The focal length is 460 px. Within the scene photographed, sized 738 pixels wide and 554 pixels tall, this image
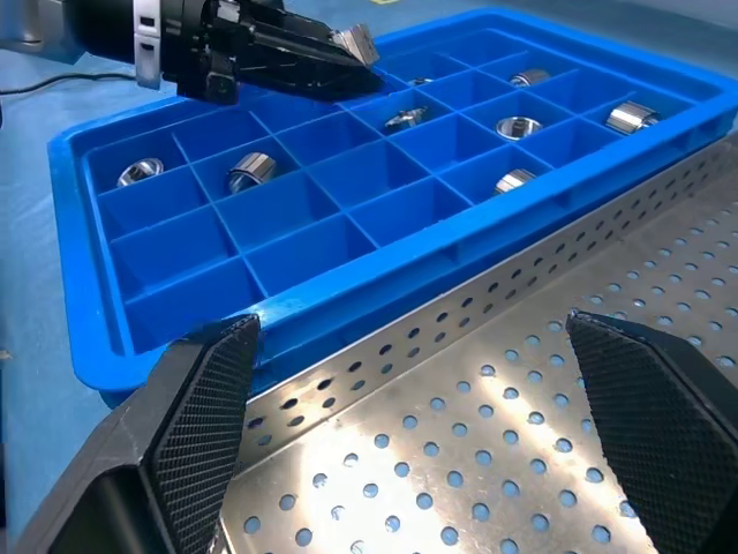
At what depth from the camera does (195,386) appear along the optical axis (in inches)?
2.77

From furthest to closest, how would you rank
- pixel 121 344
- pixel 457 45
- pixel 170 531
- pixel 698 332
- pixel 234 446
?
pixel 457 45, pixel 698 332, pixel 121 344, pixel 234 446, pixel 170 531

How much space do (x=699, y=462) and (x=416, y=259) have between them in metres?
0.135

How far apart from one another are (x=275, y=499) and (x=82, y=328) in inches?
3.99

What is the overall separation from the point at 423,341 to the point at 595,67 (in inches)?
11.56

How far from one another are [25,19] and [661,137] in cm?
32.2

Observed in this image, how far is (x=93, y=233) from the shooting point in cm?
23.1

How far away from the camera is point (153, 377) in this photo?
71 millimetres

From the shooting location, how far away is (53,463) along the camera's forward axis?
211 millimetres

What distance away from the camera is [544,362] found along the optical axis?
221 millimetres

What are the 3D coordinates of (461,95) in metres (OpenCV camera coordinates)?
(0.086, -0.150, 0.382)

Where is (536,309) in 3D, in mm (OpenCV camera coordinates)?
(95, 19, 243)

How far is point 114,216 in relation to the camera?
0.912 feet

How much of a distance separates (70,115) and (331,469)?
46.9 cm

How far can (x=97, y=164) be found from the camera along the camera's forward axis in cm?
30.7

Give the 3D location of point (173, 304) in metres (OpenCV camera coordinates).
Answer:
(-0.086, 0.014, 0.212)

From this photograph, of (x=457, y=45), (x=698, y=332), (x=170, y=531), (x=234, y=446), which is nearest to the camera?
(x=170, y=531)

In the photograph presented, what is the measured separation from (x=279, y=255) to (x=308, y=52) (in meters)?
0.105

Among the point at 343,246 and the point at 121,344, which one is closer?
the point at 121,344

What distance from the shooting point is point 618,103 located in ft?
1.074

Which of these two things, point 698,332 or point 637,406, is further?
point 698,332

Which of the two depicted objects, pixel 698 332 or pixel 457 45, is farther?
pixel 457 45

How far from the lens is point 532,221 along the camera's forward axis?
8.99 inches
